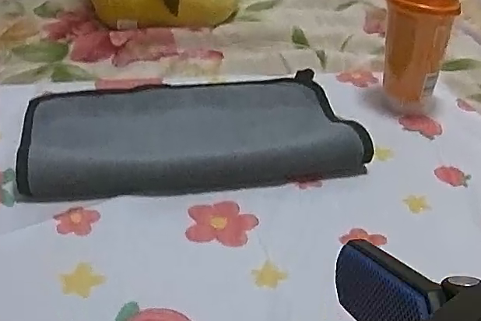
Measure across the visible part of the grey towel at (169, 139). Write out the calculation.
Real size: about 29.8 cm
Endpoints: (17, 153), (356, 122)
Size in the image = sqrt((356 - 17)^2 + (153 - 122)^2) = 340 px
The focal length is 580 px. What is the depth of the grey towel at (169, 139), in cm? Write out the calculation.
Depth = focal length * real size / size in the image = 580 * 29.8 / 340 = 50.8 cm
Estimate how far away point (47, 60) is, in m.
0.757
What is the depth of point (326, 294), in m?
0.354
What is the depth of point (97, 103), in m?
0.588
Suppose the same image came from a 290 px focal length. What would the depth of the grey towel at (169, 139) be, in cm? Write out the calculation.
Depth = focal length * real size / size in the image = 290 * 29.8 / 340 = 25.4 cm
